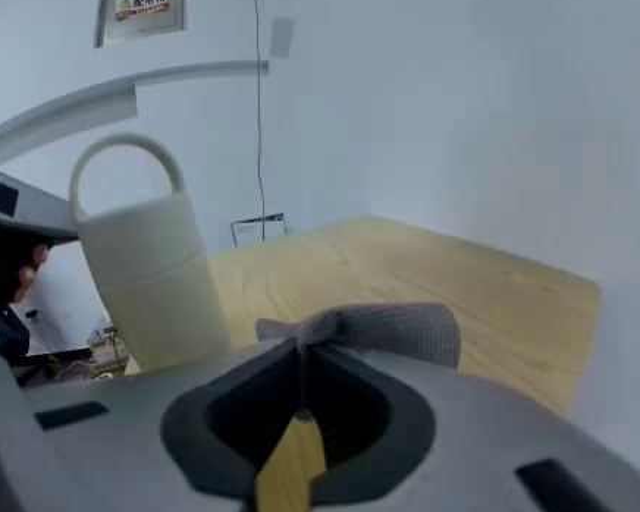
depth of the drink container
(Unit: mm) Answer in JSON. Answer: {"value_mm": 76}
Measure the surface at column 420, row 206 to the surface at column 278, row 213, straight line. (Unit: mm) Answer in JSON. Answer: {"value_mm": 797}
Where in the image do you see a grey cloth, and how far from the camera (in mm)? Answer in JSON. Answer: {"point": [385, 330], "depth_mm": 102}
What's farther from the viewpoint: the surface at column 232, row 33 or the surface at column 470, row 87? Answer in JSON. Answer: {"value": "surface at column 232, row 33"}
